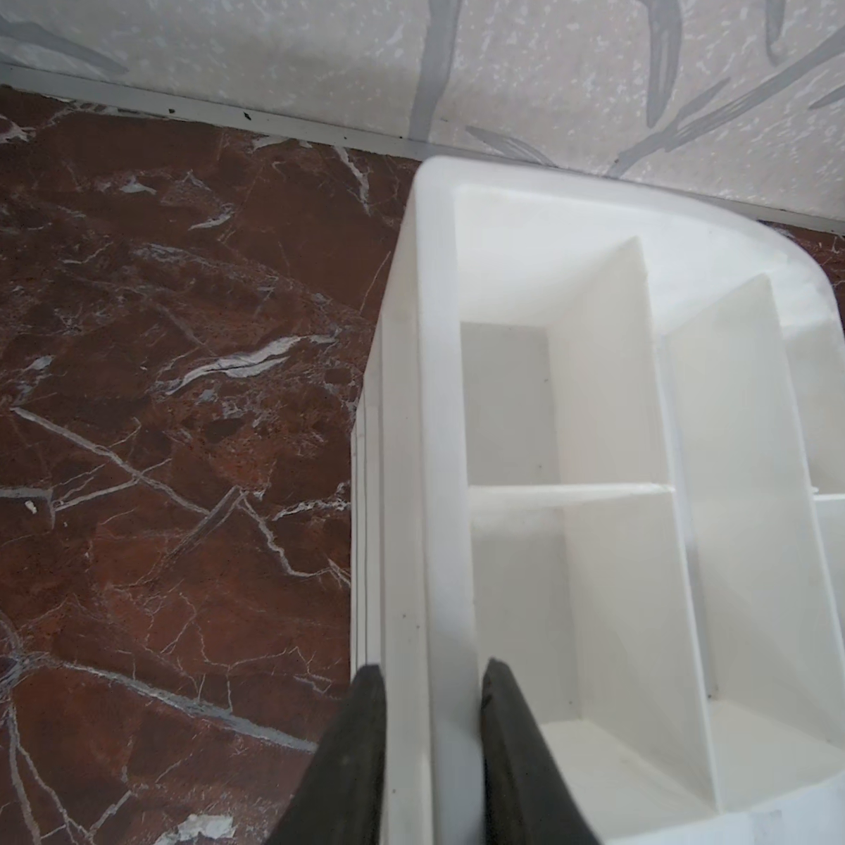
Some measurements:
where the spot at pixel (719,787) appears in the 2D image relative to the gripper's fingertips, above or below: Below
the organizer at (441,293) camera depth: 9.9 centimeters
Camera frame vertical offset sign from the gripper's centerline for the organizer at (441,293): Up
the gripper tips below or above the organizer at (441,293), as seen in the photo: Below
